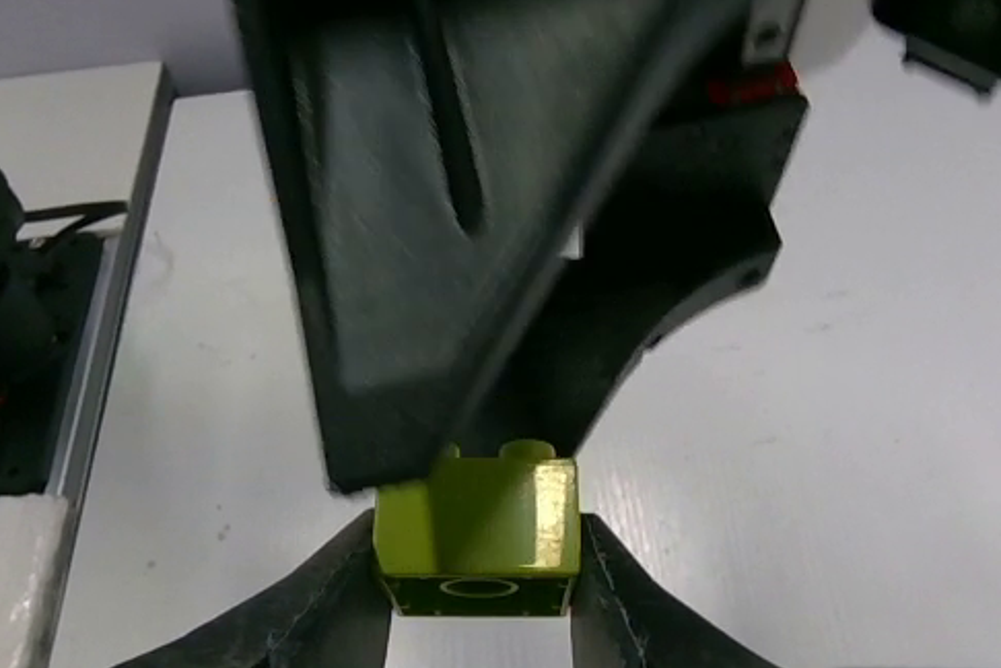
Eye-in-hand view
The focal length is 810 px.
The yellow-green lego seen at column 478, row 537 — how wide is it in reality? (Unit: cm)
3.0 cm.
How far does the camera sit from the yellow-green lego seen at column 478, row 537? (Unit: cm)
12.0 cm.
